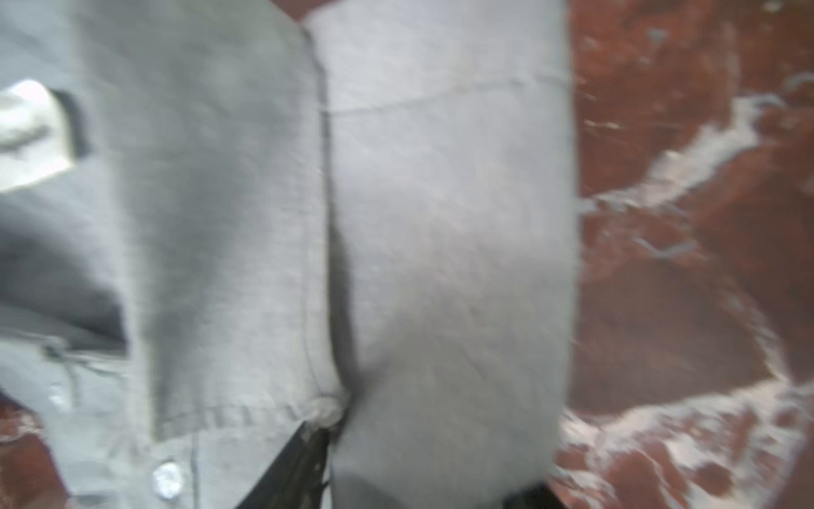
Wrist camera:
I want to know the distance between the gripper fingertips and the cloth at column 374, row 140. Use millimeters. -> 83mm
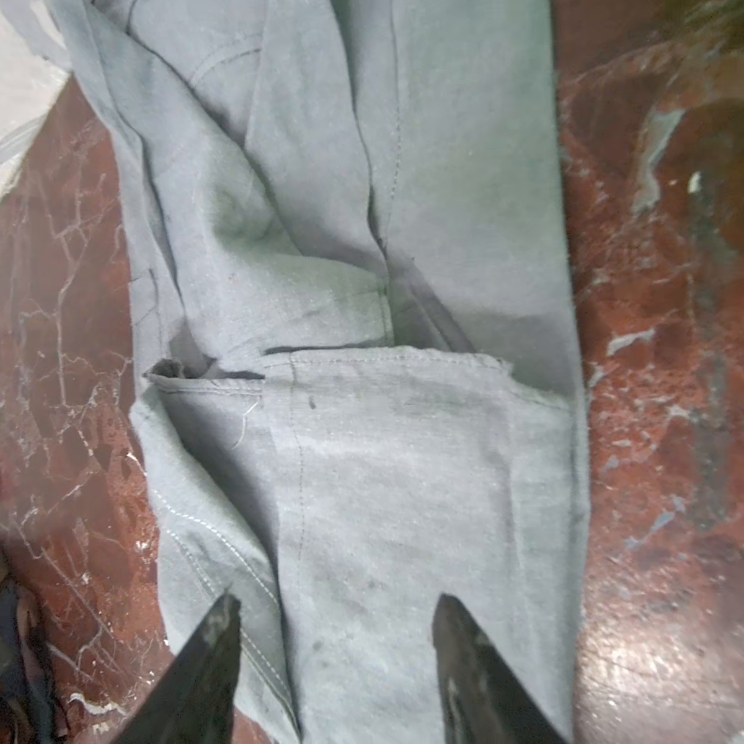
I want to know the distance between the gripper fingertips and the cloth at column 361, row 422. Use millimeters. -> 81mm
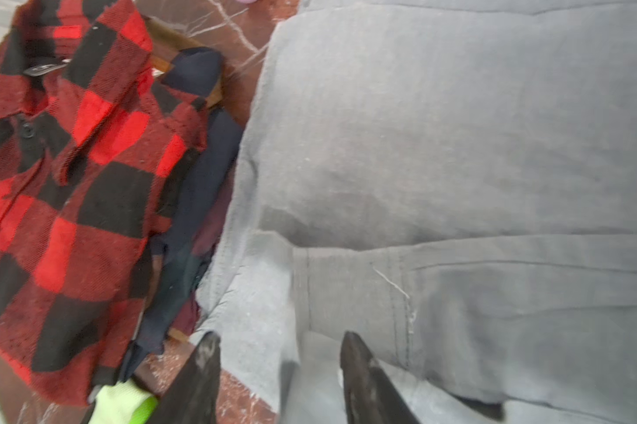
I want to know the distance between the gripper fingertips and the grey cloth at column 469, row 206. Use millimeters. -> 114mm
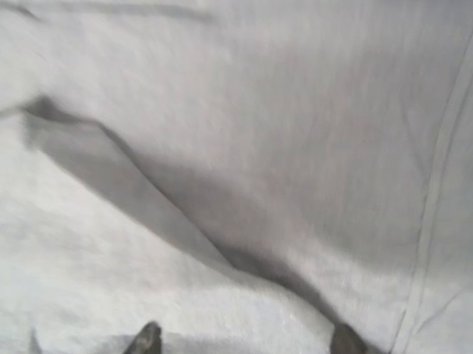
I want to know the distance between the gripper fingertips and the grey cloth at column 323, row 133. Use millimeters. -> 107mm
